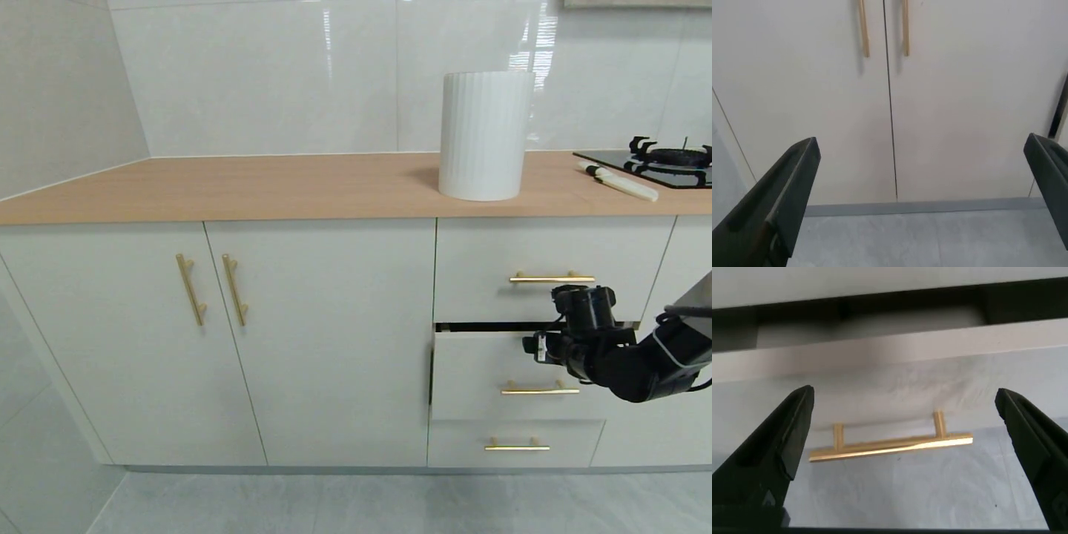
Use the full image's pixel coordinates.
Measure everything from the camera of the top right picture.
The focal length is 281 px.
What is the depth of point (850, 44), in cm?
55.1
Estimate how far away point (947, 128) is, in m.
0.69
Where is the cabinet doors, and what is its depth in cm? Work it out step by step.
Pixel: (883, 77)
Edge pixels: (721, 103), (888, 95)
Size in pixels = sqrt((888 - 721)**2 + (103 - 95)**2) = 167 px
Actual size ~ 37.1 cm
Distance = focal length * actual size / size in pixels = 281 * 37.1 / 167 = 62.4 cm
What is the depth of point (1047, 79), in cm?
61.8
